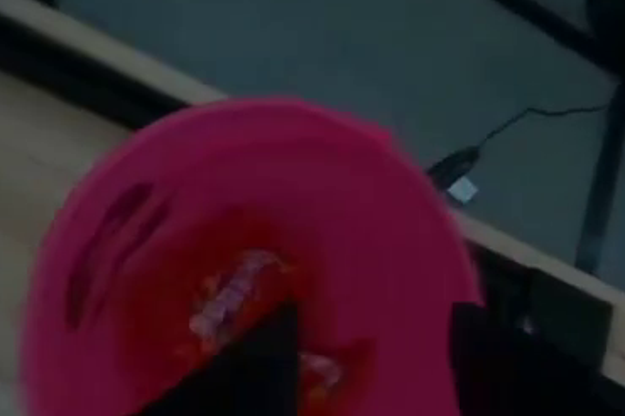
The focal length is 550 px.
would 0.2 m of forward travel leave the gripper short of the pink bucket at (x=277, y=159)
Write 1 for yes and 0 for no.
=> 0
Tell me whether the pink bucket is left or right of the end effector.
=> Left
